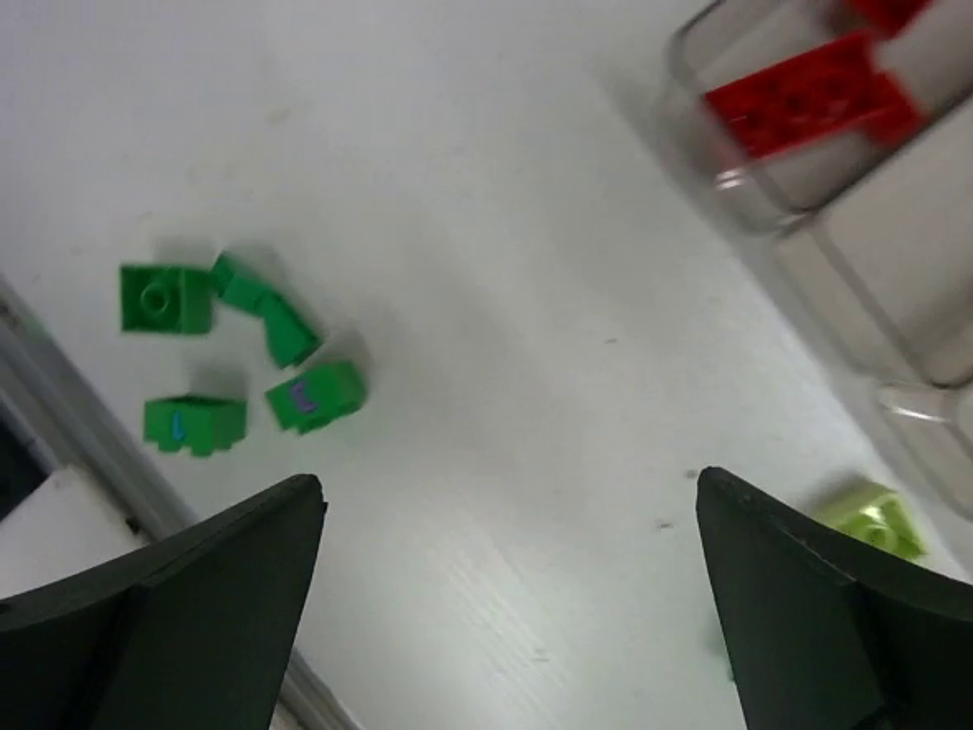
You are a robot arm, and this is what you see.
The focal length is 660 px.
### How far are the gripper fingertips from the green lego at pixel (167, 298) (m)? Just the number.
0.222

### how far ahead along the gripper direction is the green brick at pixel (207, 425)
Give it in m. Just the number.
0.096

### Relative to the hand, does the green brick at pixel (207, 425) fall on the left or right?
left

